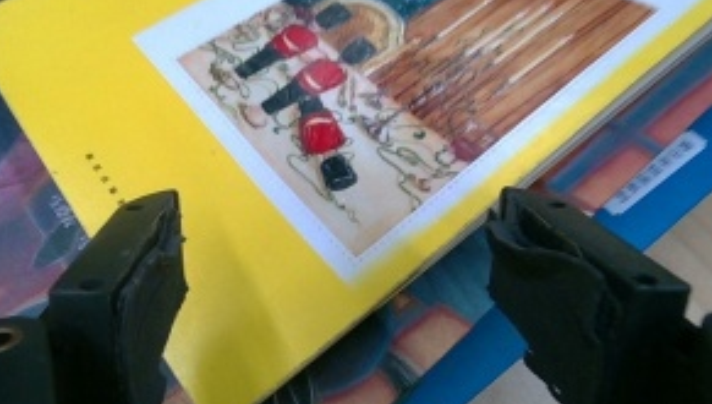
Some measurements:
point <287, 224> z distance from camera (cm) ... 12.5
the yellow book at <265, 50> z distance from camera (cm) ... 14.9
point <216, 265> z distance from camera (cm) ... 12.0
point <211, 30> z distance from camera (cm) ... 15.1
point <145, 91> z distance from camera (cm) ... 14.0
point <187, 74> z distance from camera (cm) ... 14.3
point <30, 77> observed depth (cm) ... 13.8
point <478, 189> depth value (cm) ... 13.0
